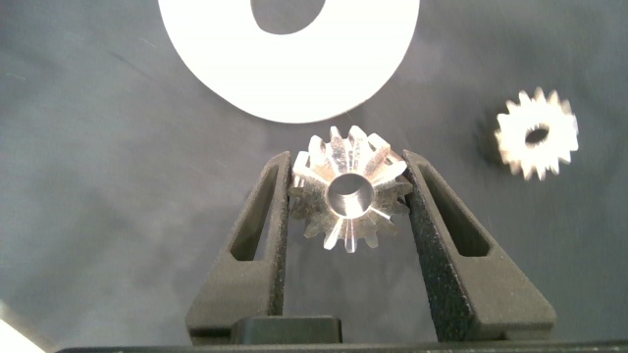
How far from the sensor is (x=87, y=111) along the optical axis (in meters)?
0.197

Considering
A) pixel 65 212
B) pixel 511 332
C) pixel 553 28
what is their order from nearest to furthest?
pixel 511 332, pixel 553 28, pixel 65 212

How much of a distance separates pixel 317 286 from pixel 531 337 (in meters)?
0.165

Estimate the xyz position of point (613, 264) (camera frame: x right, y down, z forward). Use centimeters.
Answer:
(18.8, 5.6, 20.2)

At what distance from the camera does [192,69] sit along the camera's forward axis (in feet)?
0.593

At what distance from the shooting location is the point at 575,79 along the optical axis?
7.13 inches

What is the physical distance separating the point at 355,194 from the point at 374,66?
0.314 feet

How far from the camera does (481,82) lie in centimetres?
18.4

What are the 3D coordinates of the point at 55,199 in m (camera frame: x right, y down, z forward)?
(-0.175, 0.015, 0.211)

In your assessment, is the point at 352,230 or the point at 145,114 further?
the point at 145,114

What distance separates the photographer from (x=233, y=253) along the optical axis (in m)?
0.078

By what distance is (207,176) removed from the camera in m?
0.203

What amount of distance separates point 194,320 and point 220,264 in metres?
0.014

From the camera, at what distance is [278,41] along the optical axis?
0.585 ft

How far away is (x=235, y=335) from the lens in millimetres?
59

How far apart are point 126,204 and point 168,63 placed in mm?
96

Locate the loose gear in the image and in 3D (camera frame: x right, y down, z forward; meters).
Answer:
(536,132), at (0.122, -0.025, 0.176)

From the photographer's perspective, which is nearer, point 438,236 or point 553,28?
point 438,236
